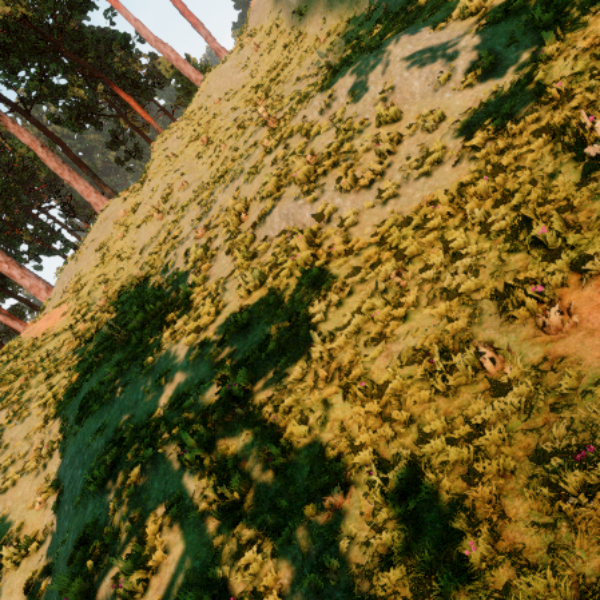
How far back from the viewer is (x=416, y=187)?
8662mm

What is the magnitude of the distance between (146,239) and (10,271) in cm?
1158

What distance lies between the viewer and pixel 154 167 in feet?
74.5

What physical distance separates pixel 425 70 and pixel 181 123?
17610mm

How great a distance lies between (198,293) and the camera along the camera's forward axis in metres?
11.2

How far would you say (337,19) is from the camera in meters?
19.7

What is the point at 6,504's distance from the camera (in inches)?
444

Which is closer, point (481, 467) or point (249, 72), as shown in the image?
point (481, 467)

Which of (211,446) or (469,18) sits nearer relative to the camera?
(211,446)

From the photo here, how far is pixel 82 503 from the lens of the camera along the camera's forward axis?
330 inches

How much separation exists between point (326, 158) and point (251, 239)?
2.74 metres

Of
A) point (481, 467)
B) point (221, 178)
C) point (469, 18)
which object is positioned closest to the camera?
point (481, 467)

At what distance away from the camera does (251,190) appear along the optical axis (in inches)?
523

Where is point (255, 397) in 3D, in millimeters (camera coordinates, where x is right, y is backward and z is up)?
(-721, -6988, -1631)

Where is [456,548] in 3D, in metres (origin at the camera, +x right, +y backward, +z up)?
(1.37, -3.51, -2.19)

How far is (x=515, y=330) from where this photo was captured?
16.3ft

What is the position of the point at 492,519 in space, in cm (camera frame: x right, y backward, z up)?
(175, -364, -200)

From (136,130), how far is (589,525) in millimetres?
49966

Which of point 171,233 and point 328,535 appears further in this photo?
point 171,233

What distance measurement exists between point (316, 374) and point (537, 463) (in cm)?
338

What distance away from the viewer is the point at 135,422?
344 inches

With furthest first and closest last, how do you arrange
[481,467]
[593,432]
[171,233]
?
[171,233], [481,467], [593,432]

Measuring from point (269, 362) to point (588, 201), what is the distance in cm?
534
